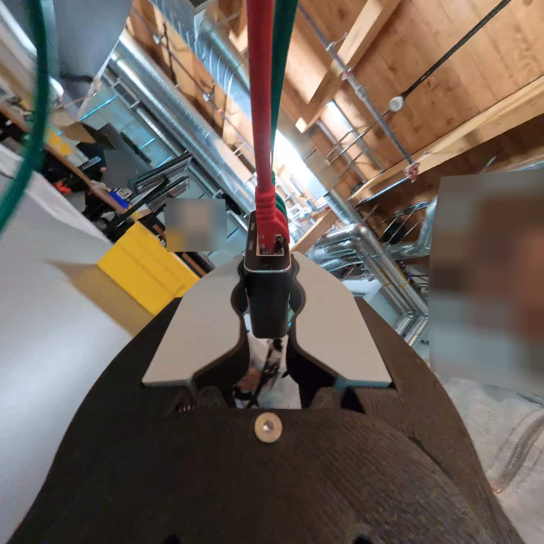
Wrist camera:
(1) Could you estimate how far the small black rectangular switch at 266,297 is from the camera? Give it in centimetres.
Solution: 11.2 centimetres
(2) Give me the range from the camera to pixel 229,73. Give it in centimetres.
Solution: 252.6 centimetres
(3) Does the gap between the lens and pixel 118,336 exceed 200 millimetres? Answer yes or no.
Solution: yes
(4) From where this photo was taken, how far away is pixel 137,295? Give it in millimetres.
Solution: 417 millimetres
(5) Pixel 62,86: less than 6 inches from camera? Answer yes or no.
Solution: no
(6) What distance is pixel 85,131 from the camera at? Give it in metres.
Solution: 2.079 metres
